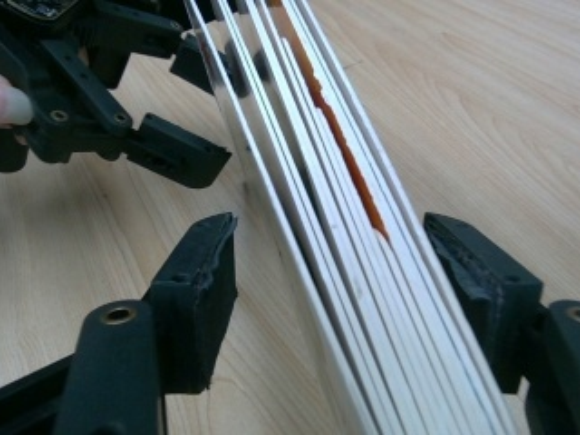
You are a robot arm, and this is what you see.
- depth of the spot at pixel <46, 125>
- About 14.5 cm.
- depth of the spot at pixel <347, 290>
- About 6.9 cm.
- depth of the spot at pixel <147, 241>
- About 22.8 cm.
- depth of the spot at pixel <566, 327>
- About 6.1 cm.
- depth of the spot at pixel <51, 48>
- About 15.4 cm.
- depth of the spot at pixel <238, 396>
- About 17.2 cm.
